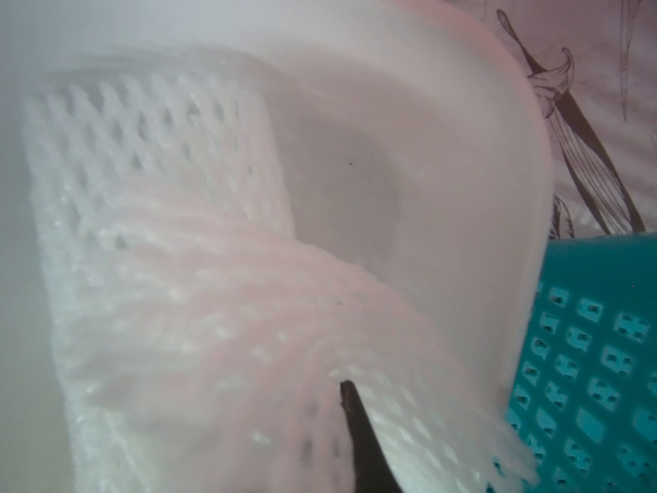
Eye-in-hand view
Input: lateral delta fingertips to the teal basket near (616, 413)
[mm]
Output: 85 mm to the right
